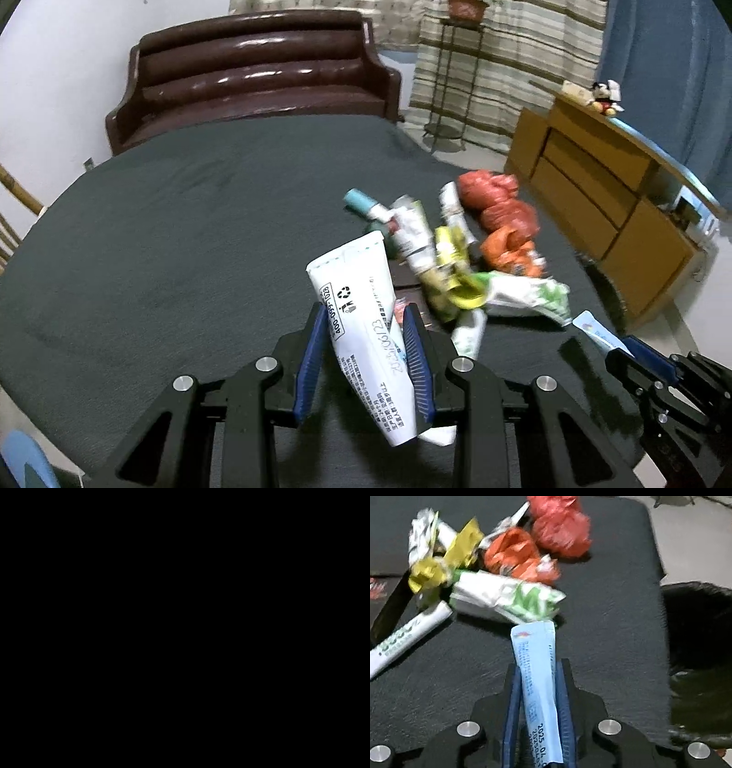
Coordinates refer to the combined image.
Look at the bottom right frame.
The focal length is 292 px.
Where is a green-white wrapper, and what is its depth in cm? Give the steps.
Pixel: (507, 602)
Edges: (503, 617), (511, 578)
Size in pixels = √((511 - 503)² + (617 - 578)²) = 40 px
Real size ≈ 2.4 cm
Distance = focal length · real size / size in pixels = 292 · 2.4 / 40 = 17.5 cm
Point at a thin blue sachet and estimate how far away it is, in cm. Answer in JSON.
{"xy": [535, 661], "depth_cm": 11.6}
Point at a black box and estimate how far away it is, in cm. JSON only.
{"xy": [370, 609], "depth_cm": 17.3}
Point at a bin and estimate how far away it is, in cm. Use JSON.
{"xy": [729, 661], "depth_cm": 35.1}
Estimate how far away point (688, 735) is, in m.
0.213
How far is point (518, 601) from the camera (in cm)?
16.6
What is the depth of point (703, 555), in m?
1.265
